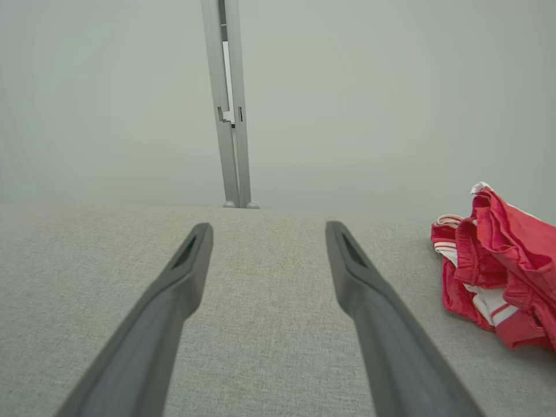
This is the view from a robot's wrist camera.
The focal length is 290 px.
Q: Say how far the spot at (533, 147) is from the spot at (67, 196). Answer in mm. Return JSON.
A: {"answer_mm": 1305}
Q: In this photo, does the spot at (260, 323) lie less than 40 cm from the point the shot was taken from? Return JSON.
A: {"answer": true}
